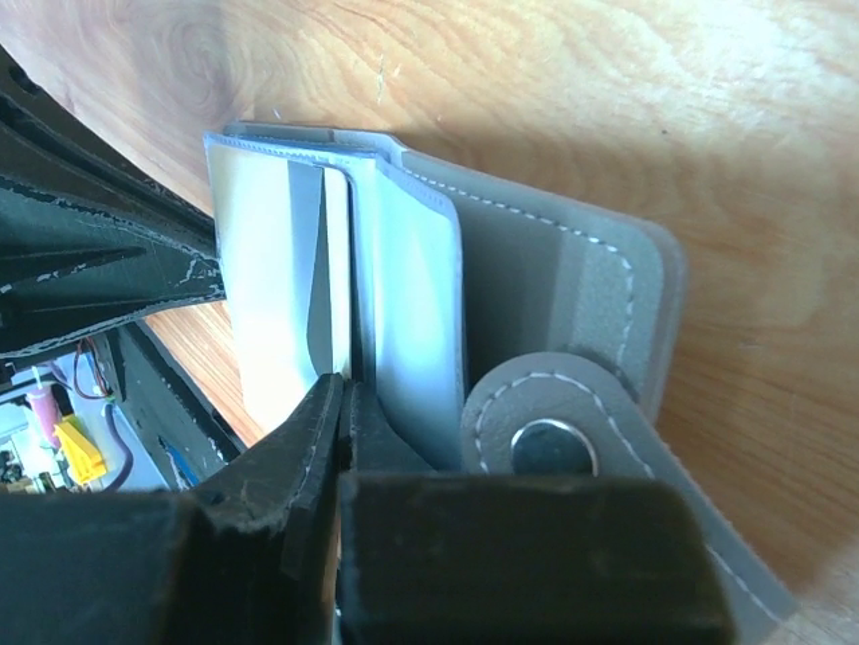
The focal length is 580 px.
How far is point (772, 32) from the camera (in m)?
0.067
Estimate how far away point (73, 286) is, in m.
0.169
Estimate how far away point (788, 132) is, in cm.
6.8
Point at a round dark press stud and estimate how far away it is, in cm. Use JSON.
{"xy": [552, 450], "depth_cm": 7.5}
